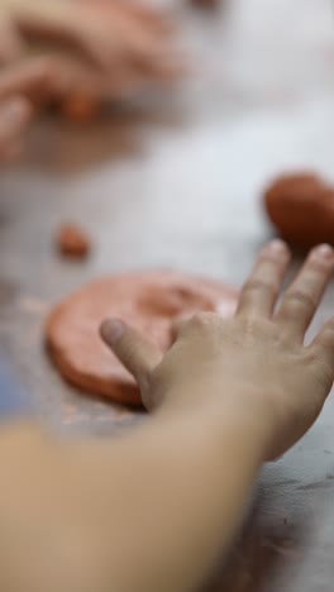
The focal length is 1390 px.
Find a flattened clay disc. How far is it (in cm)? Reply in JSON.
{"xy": [133, 309], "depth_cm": 86.4}
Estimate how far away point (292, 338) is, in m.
0.71
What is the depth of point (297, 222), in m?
0.94
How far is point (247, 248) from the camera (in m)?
0.96
